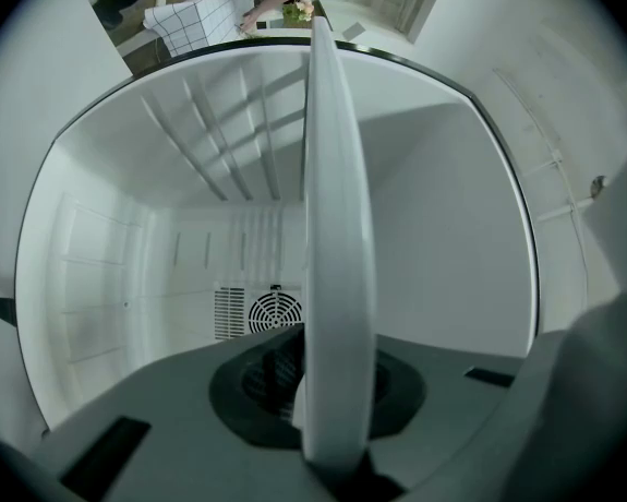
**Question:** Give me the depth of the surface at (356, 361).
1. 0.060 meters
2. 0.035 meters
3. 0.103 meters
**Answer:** 1.

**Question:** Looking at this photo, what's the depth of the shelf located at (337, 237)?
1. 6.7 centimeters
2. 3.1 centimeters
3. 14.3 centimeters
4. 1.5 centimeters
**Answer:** 1.

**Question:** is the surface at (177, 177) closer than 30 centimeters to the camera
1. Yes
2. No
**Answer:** 1.

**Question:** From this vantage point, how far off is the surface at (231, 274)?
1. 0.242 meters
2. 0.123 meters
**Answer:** 1.

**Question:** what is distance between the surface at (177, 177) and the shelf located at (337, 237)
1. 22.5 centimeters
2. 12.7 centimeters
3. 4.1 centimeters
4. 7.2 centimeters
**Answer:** 1.

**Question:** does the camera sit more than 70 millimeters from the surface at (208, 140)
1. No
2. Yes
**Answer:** 2.

